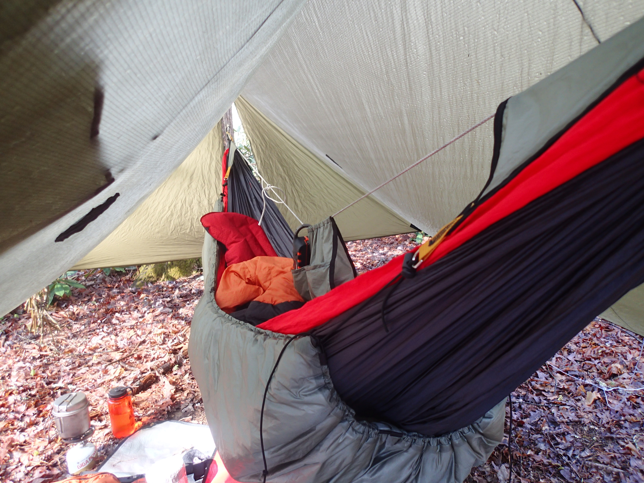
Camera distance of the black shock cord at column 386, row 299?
~109.9 cm
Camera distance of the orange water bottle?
~194.0 cm
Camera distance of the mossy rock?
~373.6 cm
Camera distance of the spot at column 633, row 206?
~87.1 cm
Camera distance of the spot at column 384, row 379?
~114.9 cm
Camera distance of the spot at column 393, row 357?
~111.7 cm
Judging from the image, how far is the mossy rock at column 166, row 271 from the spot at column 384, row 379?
~298.7 cm
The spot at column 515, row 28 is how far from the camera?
~118.4 cm
